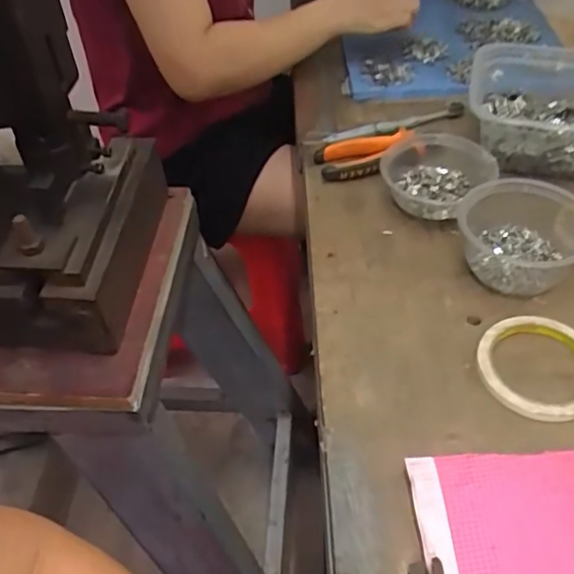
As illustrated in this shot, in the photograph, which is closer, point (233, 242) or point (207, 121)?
point (207, 121)

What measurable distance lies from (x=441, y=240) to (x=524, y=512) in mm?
274

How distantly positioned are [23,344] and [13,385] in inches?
1.59

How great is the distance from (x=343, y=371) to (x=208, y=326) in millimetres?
349

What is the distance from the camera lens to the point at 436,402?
1.542 feet

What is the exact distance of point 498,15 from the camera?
35.50 inches

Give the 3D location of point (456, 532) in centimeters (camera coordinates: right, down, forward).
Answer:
(11.1, 16.0, 38.7)

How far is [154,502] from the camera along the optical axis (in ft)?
2.138

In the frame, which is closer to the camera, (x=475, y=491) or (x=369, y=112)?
(x=475, y=491)

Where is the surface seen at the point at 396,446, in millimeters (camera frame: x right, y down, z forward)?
(82, 119, 447)

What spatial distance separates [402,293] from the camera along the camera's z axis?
21.23 inches

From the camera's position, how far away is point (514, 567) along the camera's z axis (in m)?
0.372

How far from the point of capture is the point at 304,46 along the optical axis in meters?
0.756

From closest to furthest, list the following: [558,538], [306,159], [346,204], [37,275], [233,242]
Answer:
[558,538]
[37,275]
[346,204]
[306,159]
[233,242]

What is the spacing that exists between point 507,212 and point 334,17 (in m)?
0.359

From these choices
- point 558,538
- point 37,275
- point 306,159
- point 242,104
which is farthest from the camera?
point 242,104

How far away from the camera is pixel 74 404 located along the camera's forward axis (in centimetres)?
53.8

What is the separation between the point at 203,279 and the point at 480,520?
0.485m

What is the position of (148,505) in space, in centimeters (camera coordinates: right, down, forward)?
(-15.1, 23.8, 65.6)

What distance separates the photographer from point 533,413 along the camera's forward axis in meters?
0.450

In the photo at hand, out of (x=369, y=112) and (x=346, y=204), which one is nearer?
(x=346, y=204)

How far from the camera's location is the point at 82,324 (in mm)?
535

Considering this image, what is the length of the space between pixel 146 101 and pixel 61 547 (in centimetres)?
67.9
